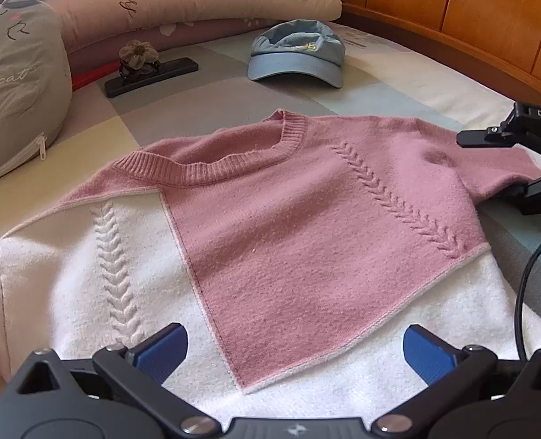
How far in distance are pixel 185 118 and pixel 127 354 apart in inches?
13.99

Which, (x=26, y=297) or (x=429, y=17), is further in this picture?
(x=429, y=17)

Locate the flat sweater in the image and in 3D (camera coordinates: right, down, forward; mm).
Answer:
(300, 232), at (23, 10, 257)

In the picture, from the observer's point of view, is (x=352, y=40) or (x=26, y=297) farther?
(x=352, y=40)

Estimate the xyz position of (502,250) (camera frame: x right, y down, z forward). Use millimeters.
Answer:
(216, 25, 257)

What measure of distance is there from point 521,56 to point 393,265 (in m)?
0.699

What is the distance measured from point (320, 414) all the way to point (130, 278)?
155mm

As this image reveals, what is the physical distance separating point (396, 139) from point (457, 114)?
0.669 ft

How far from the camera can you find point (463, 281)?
198 mm

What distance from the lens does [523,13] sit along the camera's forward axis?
0.476m

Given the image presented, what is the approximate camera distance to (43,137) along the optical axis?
351 mm

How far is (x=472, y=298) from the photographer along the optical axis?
18.6 centimetres

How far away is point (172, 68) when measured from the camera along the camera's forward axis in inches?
20.68

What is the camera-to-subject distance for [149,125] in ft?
1.283

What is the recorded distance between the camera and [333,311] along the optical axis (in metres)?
0.206

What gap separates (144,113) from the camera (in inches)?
16.37

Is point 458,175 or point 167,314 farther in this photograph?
point 458,175

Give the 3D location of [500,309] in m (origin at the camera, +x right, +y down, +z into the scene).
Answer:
(0.149, 0.056, 0.174)
